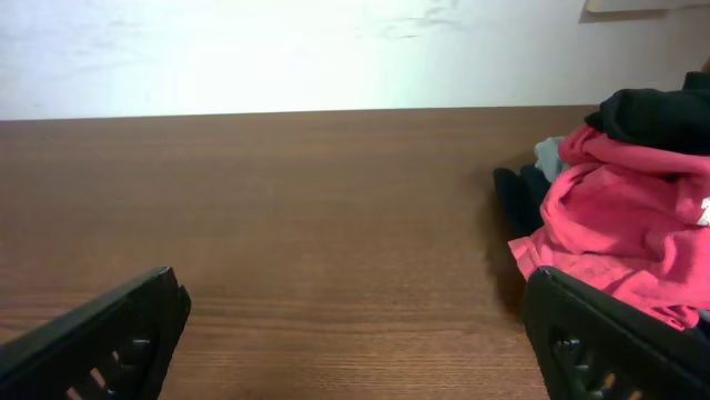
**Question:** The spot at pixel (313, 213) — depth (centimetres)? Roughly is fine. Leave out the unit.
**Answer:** 39

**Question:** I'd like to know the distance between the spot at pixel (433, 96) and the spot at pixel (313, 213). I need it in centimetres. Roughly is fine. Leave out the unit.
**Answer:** 32

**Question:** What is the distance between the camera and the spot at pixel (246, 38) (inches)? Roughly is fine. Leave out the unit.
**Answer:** 21

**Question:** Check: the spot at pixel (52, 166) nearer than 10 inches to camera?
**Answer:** No.

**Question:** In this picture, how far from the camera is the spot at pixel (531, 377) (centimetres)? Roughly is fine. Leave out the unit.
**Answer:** 24

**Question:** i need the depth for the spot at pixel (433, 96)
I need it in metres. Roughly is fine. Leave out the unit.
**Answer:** 0.59

